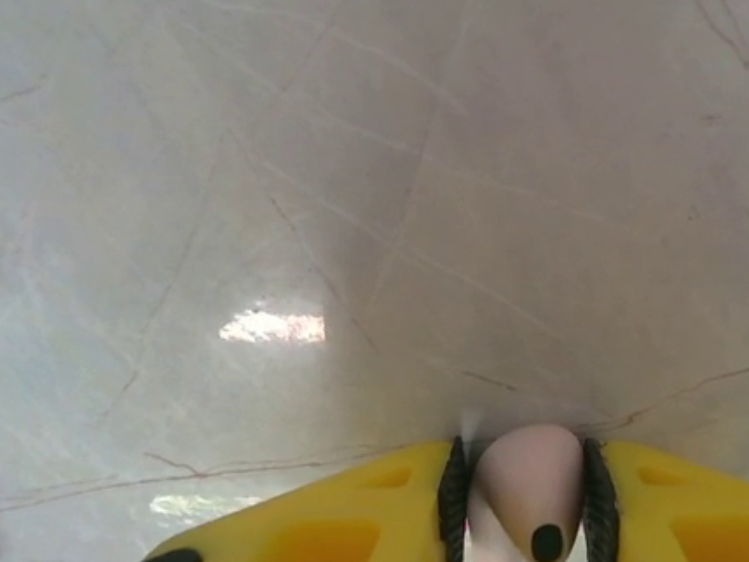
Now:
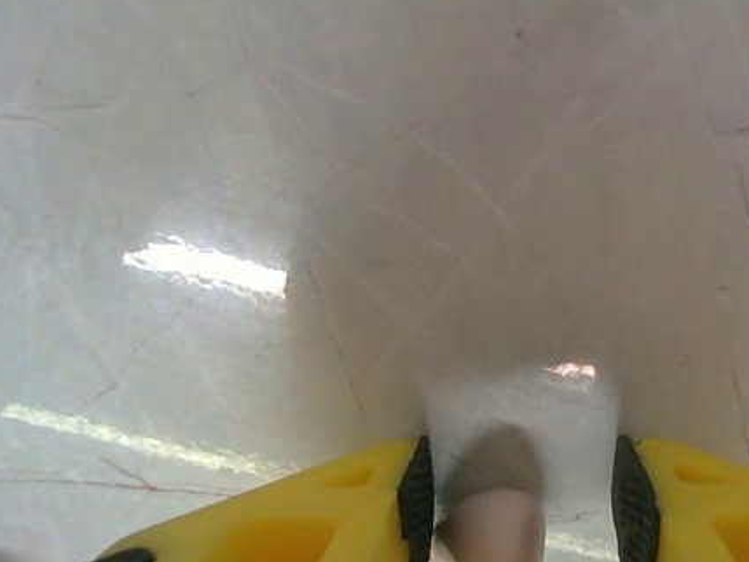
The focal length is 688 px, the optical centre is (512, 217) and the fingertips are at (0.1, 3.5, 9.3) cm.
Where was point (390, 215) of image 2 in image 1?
[335, 126]
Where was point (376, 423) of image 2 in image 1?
[390, 355]
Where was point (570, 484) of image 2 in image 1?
[611, 385]
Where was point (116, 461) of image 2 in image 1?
[160, 453]
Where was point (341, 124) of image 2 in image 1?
[260, 41]
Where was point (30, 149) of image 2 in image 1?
out of view
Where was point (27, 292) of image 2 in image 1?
[29, 296]
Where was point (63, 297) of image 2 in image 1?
[63, 293]
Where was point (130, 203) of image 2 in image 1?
[91, 180]
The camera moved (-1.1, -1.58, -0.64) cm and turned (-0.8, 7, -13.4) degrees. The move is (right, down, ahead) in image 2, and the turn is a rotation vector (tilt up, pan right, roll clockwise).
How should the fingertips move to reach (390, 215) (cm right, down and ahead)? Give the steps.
Same point in image 1: (335, 126)
Lens distortion: small
With the camera's turn undone = (335, 126) rotated by (0.8, -7, 13.4) degrees = (271, 62)
Parallax in y = 62 − 215 = -153 px
Pixels from centre = 62 − 217 = -155 px
Depth = (focal length × move down − pixels from centre × move ahead) ÷ parallax = (688 × (-1.58) − (-155) × (-0.64)) ÷ (-153) = (-1087.04 − 99.2) ÷ (-153) = -1186.24 ÷ (-153) = 7.8 cm
Right of the camera = (x − centre x) × depth ÷ focal length = (390 − 512) × 7.8 ÷ 688 = -1.4 cm
Down from the camera = (y − centre y) × depth ÷ focal length = (215 − 217) × 7.8 ÷ 688 = 0.0 cm
Offset = (right, down, depth) − fingertips = (-1.4, 0.0, 7.8) − (0.1, 3.5, 9.3) = (-1.5, -3.5, -1.5) cm
Is that point where the fingertips would close? no
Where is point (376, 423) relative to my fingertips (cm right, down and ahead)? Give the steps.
Same point in image 1: (390, 355)
Lens distortion: small
With the camera's turn undone = (390, 355) rotated by (0.8, -7, 13.4) degrees = (273, 306)
Parallax in y = 306 − 423 = -117 px
Pixels from centre = 306 − 217 = 89 px
Depth = (focal length × move down − pixels from centre × move ahead) ÷ parallax = (688 × (-1.58) − 89 × (-0.64)) ÷ (-117) = (-1087.04 − (-56.96)) ÷ (-117) = -1030.08 ÷ (-117) = 8.8 cm
Right of the camera = (x − centre x) × depth ÷ focal length = (376 − 512) × 8.8 ÷ 688 = -1.7 cm
Down from the camera = (y − centre y) × depth ÷ focal length = (423 − 217) × 8.8 ÷ 688 = 2.6 cm
Offset = (right, down, depth) − fingertips = (-1.7, 2.6, 8.8) − (0.1, 3.5, 9.3) = (-1.8, -0.9, -0.5) cm
Is that point where the fingertips would close? maybe
